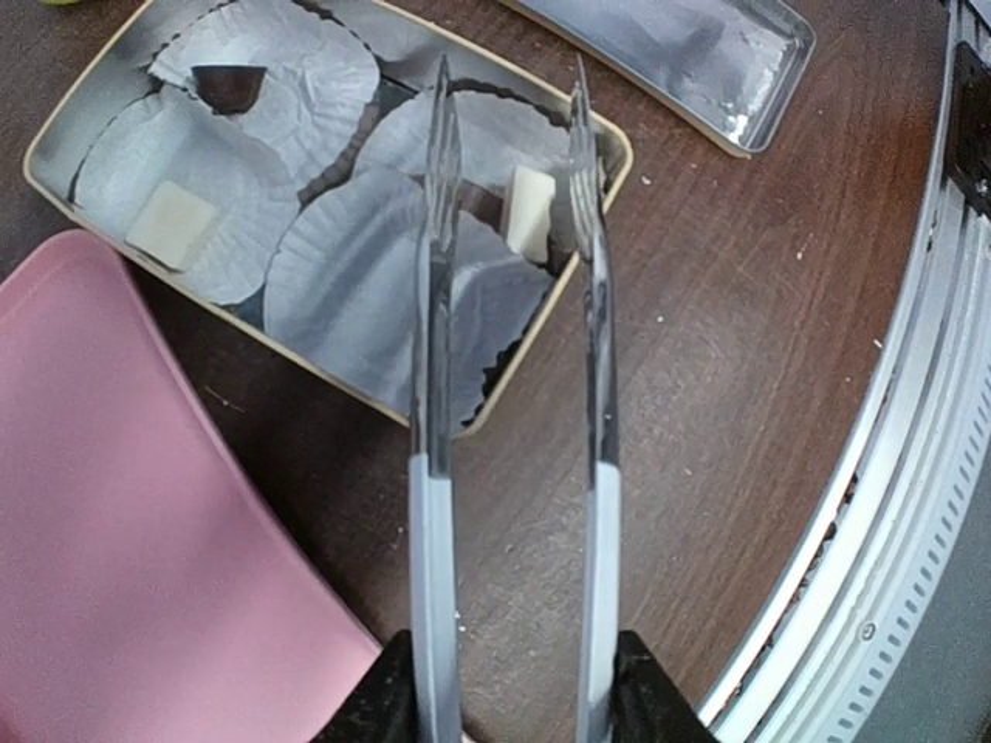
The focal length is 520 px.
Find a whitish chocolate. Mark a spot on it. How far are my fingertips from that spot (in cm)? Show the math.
Where the fingertips would meet: pixel (514, 656), depth ≈ 9.3 cm
Whitish chocolate: pixel (530, 211), depth ≈ 17.2 cm
Ahead = object depth - fingertip depth = 17.2 - 9.3 = 7.9 cm
Right of the fingertips ≈ 0.6 cm
Down from the fingertips ≈ -11.3 cm
Distance = sqrt(ahead^2 + right^2 + down^2) = sqrt(7.9^2 + 0.6^2 + (-11.3)^2) = 13.8 cm
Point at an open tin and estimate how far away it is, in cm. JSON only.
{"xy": [623, 150], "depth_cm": 15.4}
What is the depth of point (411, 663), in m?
0.076
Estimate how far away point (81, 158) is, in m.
0.145
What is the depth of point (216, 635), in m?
0.164
